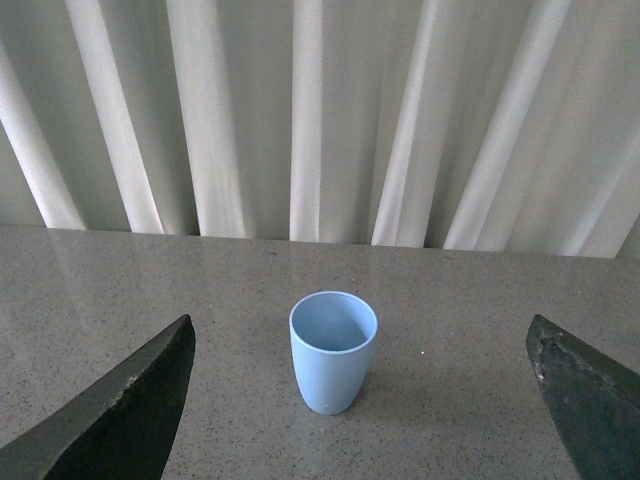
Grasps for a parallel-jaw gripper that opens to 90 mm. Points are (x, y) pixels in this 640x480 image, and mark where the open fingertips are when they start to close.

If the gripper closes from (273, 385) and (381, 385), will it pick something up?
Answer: No

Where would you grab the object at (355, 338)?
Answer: [[283, 339], [381, 345]]

